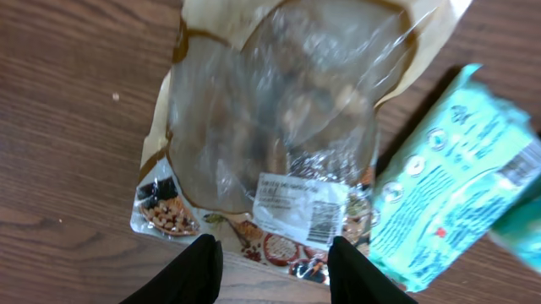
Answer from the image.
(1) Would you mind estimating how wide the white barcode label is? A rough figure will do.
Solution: roughly 0.03 meters
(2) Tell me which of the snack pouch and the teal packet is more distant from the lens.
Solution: the teal packet
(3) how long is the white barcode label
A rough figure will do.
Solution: roughly 0.04 meters
